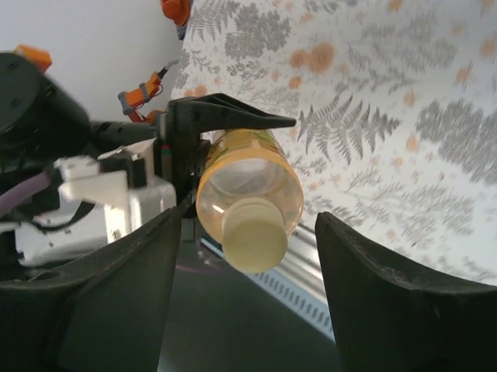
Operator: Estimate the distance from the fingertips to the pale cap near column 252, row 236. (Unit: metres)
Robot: 0.010 metres in a straight line.
